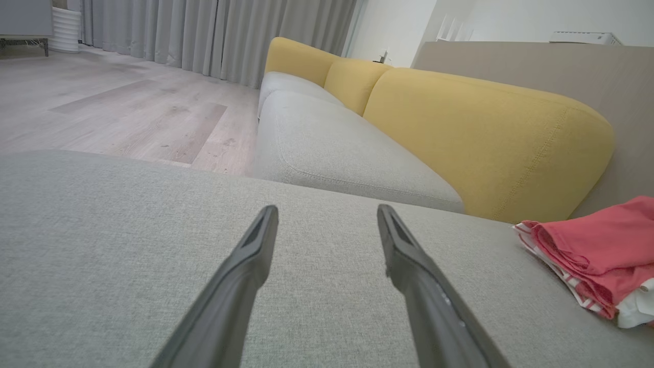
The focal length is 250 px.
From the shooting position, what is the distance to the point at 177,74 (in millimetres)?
2628

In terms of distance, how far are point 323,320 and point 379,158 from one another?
55.9cm

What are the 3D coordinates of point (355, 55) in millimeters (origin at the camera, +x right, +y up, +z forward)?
(329, 1585, 2810)

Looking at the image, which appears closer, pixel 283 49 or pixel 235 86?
pixel 283 49

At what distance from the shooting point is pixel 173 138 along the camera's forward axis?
1.244 meters

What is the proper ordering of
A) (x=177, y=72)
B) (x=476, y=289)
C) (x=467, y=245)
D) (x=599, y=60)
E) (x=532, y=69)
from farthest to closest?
1. (x=177, y=72)
2. (x=532, y=69)
3. (x=599, y=60)
4. (x=467, y=245)
5. (x=476, y=289)

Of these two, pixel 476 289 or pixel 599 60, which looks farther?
pixel 599 60

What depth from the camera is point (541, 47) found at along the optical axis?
0.891 m

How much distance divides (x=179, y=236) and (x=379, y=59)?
2424 mm

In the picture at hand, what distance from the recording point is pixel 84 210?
0.210m

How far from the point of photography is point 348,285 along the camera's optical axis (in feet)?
0.702

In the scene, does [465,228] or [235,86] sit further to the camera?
[235,86]

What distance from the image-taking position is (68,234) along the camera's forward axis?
183 mm

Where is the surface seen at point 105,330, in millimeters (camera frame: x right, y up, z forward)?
(-125, -77, 135)

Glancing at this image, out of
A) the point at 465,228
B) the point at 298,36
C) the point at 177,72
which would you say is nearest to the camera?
the point at 465,228

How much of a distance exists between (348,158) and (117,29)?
11.792 feet

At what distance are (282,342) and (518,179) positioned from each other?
728mm

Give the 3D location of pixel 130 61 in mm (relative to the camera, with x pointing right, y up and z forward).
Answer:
(-2069, 1405, 2534)

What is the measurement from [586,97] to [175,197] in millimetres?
1129

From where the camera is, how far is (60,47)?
2037 mm

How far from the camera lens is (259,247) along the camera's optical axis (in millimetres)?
81

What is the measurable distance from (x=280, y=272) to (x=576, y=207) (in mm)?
937

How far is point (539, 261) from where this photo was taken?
1.213 feet
